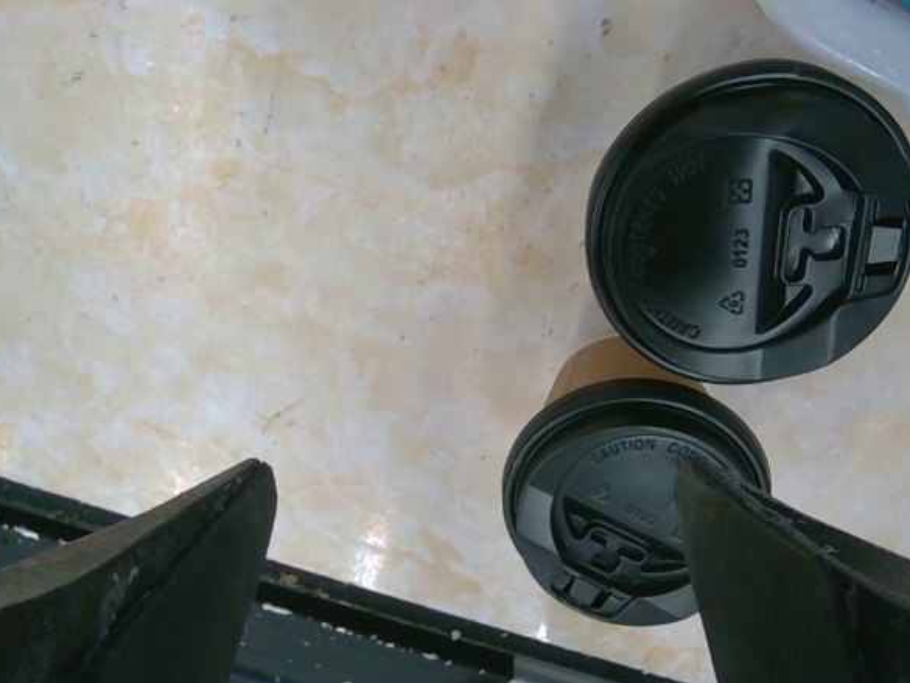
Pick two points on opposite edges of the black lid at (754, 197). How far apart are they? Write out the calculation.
Physical span ≈ 8.5 cm
Edges: (754, 63), (754, 380)
Apparent span = 380 − 63 = 317 px
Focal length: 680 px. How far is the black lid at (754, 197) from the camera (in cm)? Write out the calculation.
Distance = focal length × physical span ÷ apparent span = 680 × 8.5 ÷ 317 = 18.2 cm
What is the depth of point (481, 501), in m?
0.346
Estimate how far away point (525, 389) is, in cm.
31.6
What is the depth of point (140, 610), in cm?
9.1
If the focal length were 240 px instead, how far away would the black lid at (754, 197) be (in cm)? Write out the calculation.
Distance = focal length × physical span ÷ apparent span = 240 × 8.5 ÷ 317 = 6.4 cm
